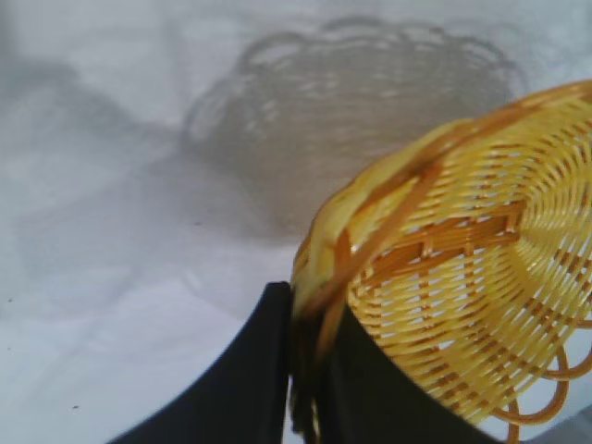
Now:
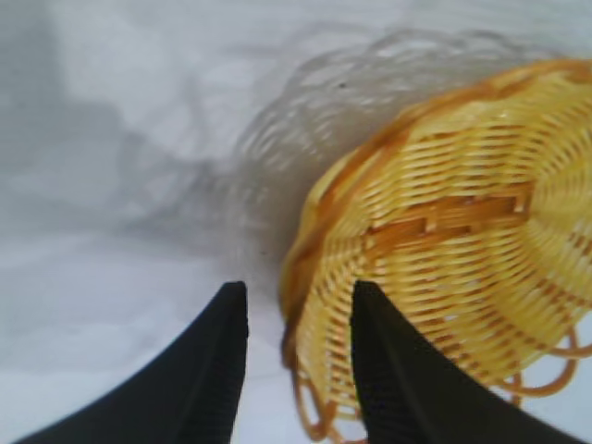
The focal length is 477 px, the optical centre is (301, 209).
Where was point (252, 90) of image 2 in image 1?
[197, 69]
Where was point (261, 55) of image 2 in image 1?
[205, 35]
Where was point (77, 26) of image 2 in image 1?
out of view
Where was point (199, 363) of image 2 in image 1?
on the gripper
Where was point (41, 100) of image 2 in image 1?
out of view
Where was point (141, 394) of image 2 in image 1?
on the gripper
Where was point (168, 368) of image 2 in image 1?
on the gripper
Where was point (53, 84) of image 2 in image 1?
out of view
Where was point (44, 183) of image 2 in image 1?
out of view
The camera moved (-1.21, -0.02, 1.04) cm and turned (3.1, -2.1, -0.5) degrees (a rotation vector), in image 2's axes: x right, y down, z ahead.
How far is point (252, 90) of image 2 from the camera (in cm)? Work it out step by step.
Same point in image 1: (197, 69)
Lens distortion: small
Corrected for the turn = (197, 69) rotated by (-3.1, 2.1, 0.5) degrees = (218, 97)
Shift in x = 218 − 252 = -34 px
Pixels from centre = 218 − 301 = -83 px
Depth = (focal length × move right − pixels from centre × move ahead) / shift = (477 × (-1.21) − (-83) × 1.04) / (-34) = (-577.17 − (-86.32)) / (-34) = -490.85 / (-34) = 14.4 cm
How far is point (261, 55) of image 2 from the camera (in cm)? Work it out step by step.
Same point in image 1: (205, 35)
Lens distortion: small
Corrected for the turn = (205, 35) rotated by (-3.1, 2.1, 0.5) degrees = (226, 64)
Shift in x = 226 − 261 = -35 px
Pixels from centre = 226 − 301 = -75 px
Depth = (focal length × move right − pixels from centre × move ahead) / shift = (477 × (-1.21) − (-75) × 1.04) / (-35) = (-577.17 − (-78)) / (-35) = -499.17 / (-35) = 14.3 cm
